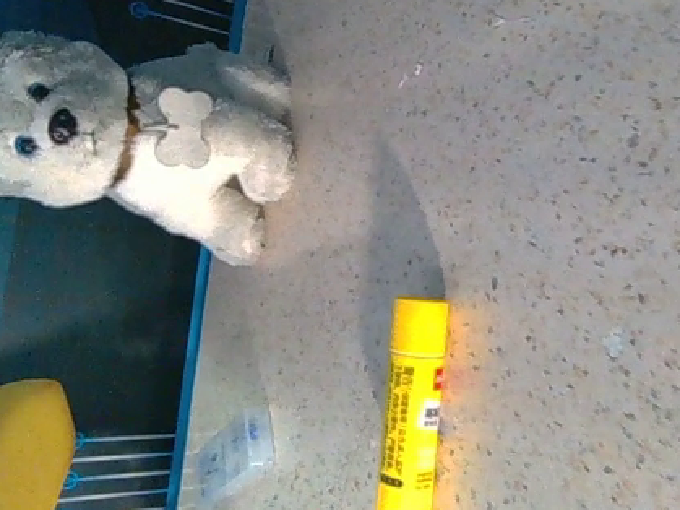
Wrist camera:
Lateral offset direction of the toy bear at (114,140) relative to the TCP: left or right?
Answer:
For the toy bear at (114,140), it's left.
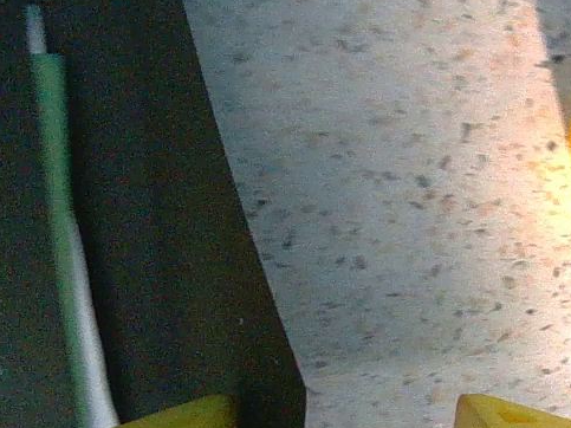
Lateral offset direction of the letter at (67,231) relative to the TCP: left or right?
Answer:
For the letter at (67,231), it's left.
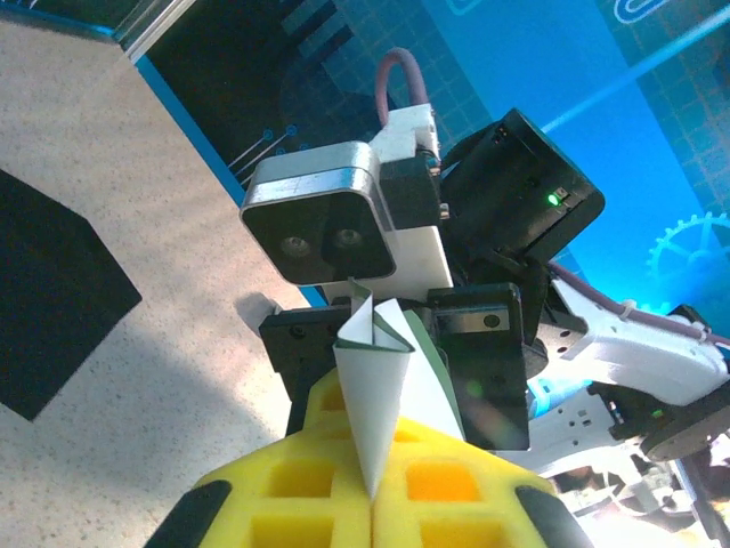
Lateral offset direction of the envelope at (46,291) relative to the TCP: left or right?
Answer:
For the envelope at (46,291), it's left.
